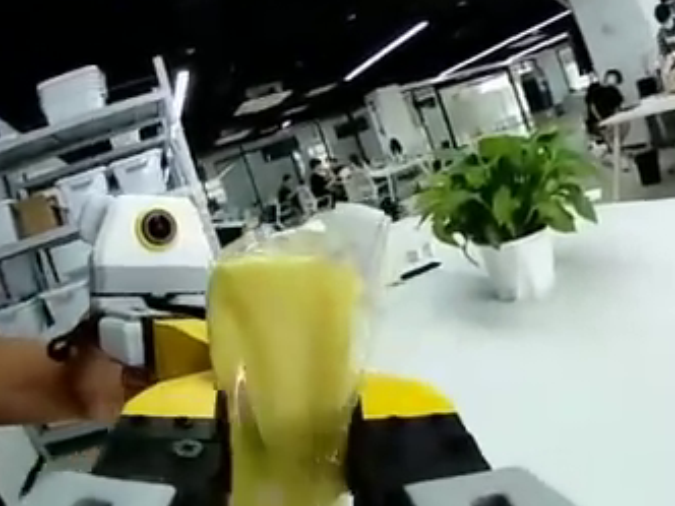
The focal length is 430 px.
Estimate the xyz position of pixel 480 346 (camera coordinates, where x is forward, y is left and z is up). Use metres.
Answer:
(0.687, -0.242, -0.163)

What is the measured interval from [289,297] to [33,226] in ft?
8.020

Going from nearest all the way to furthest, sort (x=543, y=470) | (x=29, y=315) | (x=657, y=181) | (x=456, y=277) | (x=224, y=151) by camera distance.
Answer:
(x=543, y=470) → (x=456, y=277) → (x=29, y=315) → (x=657, y=181) → (x=224, y=151)

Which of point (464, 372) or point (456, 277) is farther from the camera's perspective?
point (456, 277)

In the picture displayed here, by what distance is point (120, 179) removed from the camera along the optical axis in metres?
2.052

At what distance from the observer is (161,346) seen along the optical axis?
17.6 centimetres

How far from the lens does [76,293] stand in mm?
2034

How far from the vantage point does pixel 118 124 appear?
7.344ft

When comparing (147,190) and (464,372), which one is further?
(147,190)

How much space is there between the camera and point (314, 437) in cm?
9.7

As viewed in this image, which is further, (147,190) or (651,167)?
(651,167)

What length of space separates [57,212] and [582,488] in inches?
97.14

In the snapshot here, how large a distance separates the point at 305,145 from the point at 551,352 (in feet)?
17.385

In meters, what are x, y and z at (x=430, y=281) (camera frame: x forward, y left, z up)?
(1.093, -0.239, -0.077)

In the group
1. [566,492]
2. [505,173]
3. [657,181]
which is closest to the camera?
[566,492]

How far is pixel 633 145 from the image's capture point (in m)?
3.422

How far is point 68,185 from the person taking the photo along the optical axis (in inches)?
75.34

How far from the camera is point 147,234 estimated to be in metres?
0.236

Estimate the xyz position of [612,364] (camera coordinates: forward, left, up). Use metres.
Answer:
(0.480, -0.372, -0.164)

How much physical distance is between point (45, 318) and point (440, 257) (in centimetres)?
216.7

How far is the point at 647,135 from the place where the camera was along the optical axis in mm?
3221

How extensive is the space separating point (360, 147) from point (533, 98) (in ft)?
8.073

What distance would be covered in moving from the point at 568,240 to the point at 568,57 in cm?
506.0
